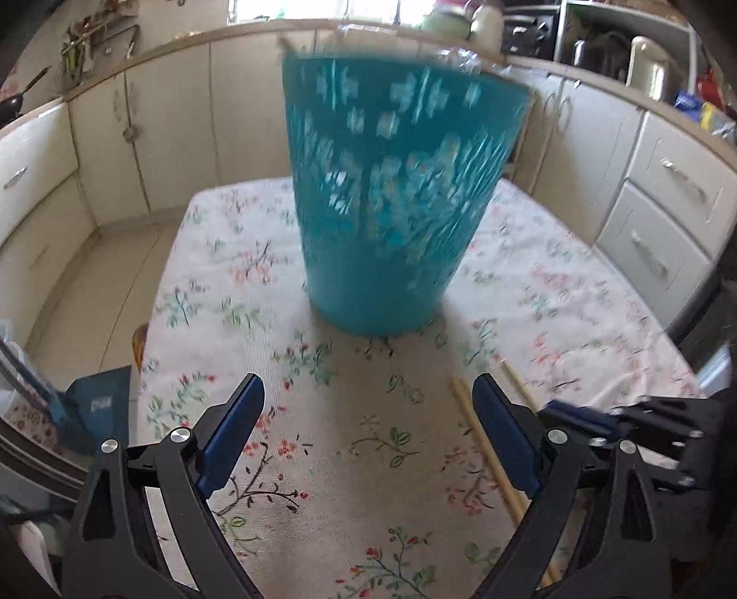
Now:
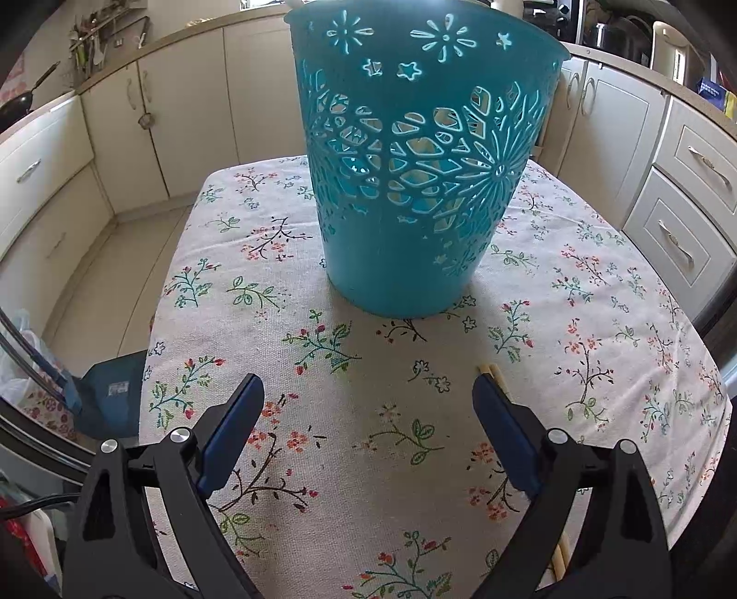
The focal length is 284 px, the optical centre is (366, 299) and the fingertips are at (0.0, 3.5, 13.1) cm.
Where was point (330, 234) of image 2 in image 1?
[313, 262]
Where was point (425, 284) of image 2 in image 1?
[399, 306]
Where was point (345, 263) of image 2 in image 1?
[326, 289]
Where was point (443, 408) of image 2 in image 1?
[418, 416]
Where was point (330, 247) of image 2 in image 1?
[312, 274]
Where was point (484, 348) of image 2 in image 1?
[454, 362]
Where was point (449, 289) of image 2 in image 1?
[421, 310]
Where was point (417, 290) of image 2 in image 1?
[392, 312]
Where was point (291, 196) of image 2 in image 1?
[273, 221]
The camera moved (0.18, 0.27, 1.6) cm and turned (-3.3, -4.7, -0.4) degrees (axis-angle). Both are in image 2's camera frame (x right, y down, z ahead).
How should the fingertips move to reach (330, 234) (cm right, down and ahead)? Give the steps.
In image 1: (313, 262)
Lens distortion: small
Corrected for the turn = (313, 262) rotated by (3.3, 4.7, 0.4) degrees = (337, 245)
Disparity in y = 245 - 234 = 11 px
Pixels from centre = 245 - 299 = -54 px
Depth = (focal length × move down - pixels from centre × move ahead) / disparity = (284 × 0.27 - (-54) × 1.6) / 11 = (76.68 - (-86.4)) / 11 = 163.08 / 11 = 14.8 cm
Right of the camera = (x - centre x) × depth / focal length = (330 - 366) × 14.8 / 284 = -1.9 cm
Down from the camera = (y - centre y) × depth / focal length = (234 - 299) × 14.8 / 284 = -3.4 cm
Offset = (right, down, depth) - fingertips = (-1.9, -3.4, 14.8) - (0.0, 3.5, 13.1) = (-1.9, -6.9, 1.7) cm
Would the fingertips close on that exact spot? no
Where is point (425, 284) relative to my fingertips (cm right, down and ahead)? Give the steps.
In image 1: (399, 306)
Lens distortion: small
Corrected for the turn = (399, 306) rotated by (3.3, 4.7, 0.4) degrees = (423, 290)
Disparity in y = 290 - 284 = 6 px, too small to triangulate
Depth by eye ≈ 14.2 cm
Right of the camera = (x - centre x) × depth / focal length = (425 - 366) × 14.2 / 284 = 2.9 cm
Down from the camera = (y - centre y) × depth / focal length = (284 - 299) × 14.2 / 284 = -0.8 cm
Offset = (right, down, depth) - fingertips = (2.9, -0.8, 14.2) - (0.0, 3.5, 13.1) = (2.9, -4.3, 1.1) cm
Would the fingertips close on that exact spot? no
